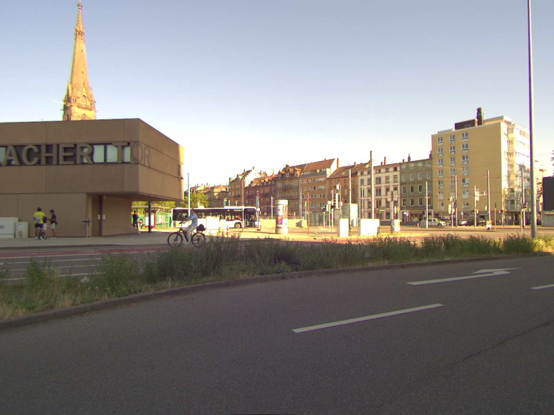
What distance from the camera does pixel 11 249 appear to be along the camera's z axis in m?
13.1

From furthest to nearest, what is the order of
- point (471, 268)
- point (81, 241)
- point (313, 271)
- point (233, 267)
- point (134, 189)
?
point (134, 189) > point (81, 241) > point (471, 268) > point (313, 271) > point (233, 267)

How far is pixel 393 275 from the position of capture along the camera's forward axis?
8.18 meters

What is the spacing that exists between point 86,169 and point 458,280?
22152 millimetres

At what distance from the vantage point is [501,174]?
265 ft

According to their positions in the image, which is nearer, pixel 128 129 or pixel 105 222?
pixel 128 129

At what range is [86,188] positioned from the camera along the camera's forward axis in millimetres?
21992

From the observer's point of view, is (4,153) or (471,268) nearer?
(471,268)

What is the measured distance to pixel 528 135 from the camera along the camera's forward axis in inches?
622

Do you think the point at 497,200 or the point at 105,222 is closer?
the point at 105,222

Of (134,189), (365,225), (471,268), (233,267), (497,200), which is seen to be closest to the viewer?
(233,267)

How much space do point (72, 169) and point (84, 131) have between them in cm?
251

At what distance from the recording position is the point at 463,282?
7.65m

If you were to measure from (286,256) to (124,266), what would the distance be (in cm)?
418

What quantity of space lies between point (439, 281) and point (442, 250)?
563 cm

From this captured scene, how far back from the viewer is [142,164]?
2253cm

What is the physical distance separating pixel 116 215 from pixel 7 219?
6.70m

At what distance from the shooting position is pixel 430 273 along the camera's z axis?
8.71m

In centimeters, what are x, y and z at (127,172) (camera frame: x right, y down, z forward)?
(-974, -217, 2187)

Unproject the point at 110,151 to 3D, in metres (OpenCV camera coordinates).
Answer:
(-11.06, -3.58, 22.27)

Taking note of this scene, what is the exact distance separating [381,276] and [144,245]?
1201 centimetres

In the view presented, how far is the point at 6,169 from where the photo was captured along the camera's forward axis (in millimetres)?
22320

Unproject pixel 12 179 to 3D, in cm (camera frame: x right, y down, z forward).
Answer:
(-1781, -182, 2233)
